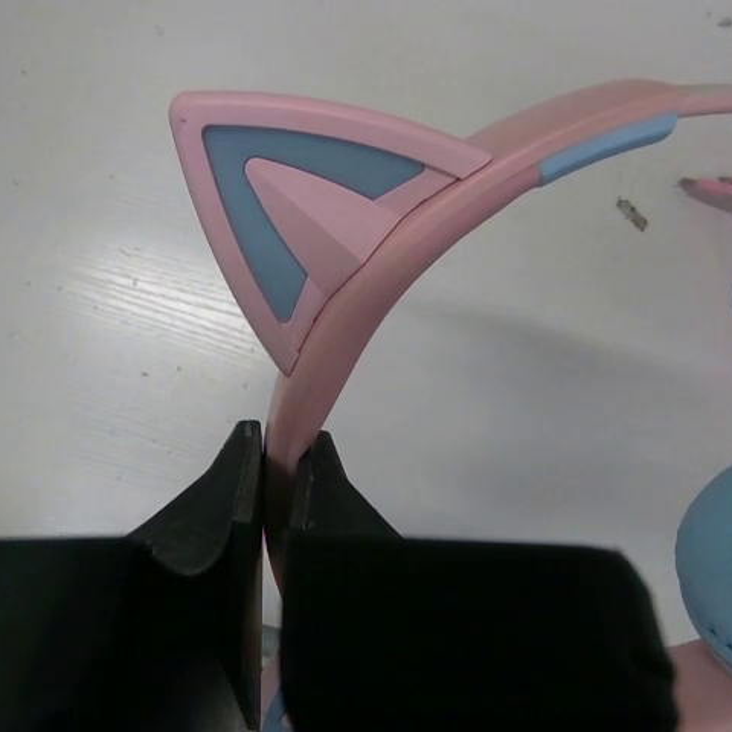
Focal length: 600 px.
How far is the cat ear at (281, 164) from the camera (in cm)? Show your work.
Actual size ≈ 4.0 cm
Edge pixels: (205, 93), (373, 251)
Size in pixels = √((373 - 205)² + (251 - 93)²) = 231 px
Depth = focal length · actual size / size in pixels = 600 · 4.0 / 231 = 10.4 cm
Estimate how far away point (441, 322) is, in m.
0.459
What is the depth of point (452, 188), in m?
0.108
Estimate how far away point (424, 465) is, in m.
0.460
